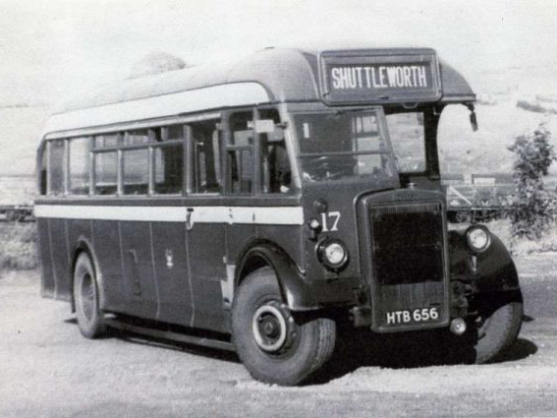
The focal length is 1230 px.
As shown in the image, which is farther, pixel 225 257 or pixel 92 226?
pixel 92 226

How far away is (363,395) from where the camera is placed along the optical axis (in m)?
9.85

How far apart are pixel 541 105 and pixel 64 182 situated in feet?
143

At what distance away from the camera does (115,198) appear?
14.6 meters

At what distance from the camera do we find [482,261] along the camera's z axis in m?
11.2

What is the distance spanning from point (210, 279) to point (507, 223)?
1702 centimetres

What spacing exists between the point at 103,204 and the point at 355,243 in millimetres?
5170

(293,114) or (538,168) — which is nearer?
(293,114)

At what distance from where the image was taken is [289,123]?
424 inches

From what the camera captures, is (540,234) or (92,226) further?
(540,234)

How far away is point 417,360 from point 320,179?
2349 mm

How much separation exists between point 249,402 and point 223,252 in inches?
95.8

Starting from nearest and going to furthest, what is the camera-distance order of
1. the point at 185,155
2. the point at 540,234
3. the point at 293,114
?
1. the point at 293,114
2. the point at 185,155
3. the point at 540,234

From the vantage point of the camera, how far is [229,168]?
11.7 m

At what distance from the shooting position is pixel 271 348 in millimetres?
10758

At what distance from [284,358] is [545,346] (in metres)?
3.32

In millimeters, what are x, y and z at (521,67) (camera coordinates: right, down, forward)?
(12340, -7194, 62716)

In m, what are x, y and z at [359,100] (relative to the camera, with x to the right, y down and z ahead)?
(0.72, -0.97, 11.03)

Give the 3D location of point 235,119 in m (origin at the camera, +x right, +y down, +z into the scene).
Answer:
(-0.41, -0.85, 11.67)

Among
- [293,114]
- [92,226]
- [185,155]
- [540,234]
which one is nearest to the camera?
[293,114]

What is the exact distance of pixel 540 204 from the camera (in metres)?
27.9

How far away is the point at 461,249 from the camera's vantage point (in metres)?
11.2

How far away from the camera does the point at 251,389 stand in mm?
10485
